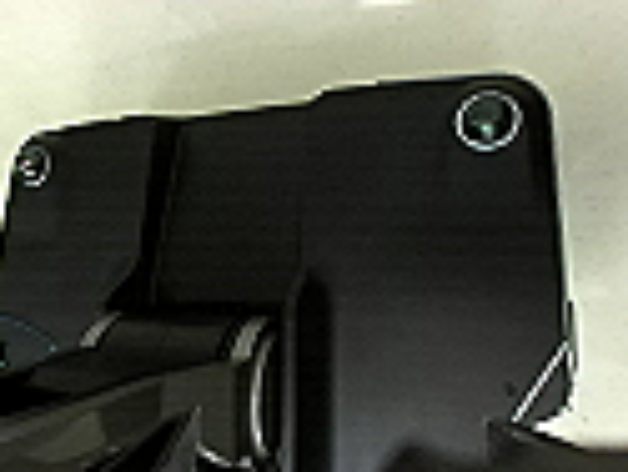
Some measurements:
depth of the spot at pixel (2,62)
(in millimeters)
Close to 987 millimeters.

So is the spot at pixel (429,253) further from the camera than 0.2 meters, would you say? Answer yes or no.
Yes

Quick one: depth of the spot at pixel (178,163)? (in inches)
Estimated at 22.1 inches.

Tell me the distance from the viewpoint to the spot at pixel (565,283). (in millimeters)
Close to 394 millimeters.

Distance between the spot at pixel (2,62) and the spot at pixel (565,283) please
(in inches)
~46.3 inches

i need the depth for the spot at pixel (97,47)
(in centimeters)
Maybe 91.3 centimeters.

